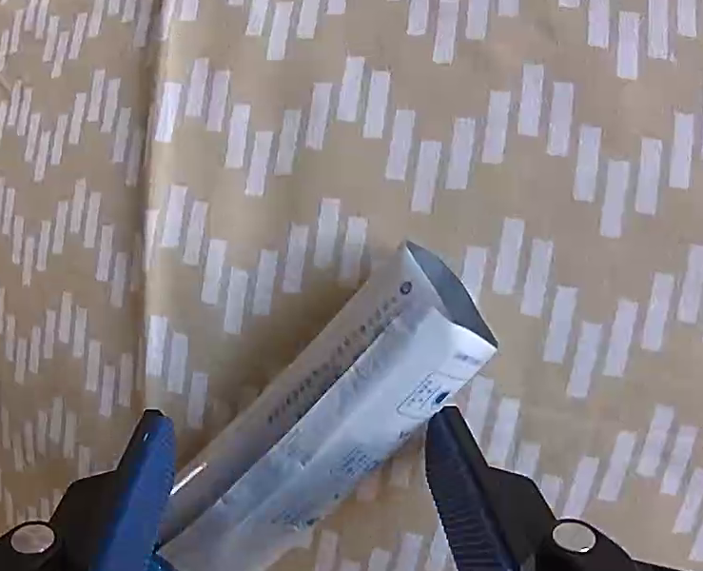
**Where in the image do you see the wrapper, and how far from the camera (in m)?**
<352, 388>, 0.120m

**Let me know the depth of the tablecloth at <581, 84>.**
approximately 0.127m

